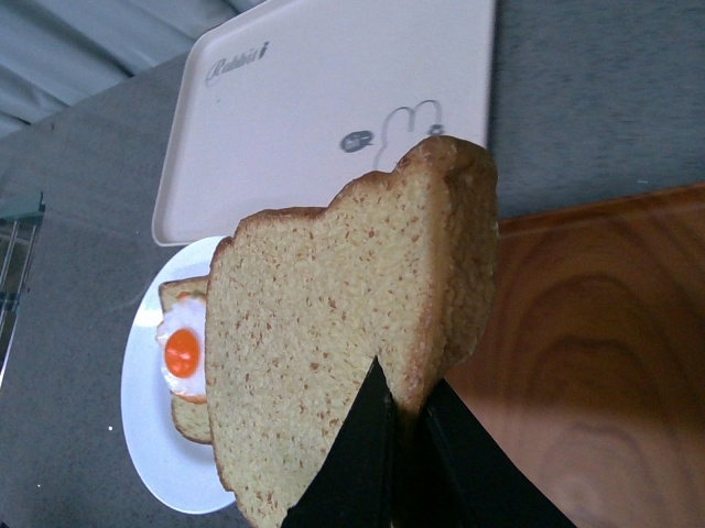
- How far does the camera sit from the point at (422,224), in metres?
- about 0.083 m
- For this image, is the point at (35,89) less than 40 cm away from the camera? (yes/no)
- no
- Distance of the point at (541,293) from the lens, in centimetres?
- about 24.4 cm
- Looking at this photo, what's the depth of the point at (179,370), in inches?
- about 13.7 in
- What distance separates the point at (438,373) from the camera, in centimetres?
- about 8.2 cm
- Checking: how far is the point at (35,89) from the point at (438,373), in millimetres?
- about 848 mm
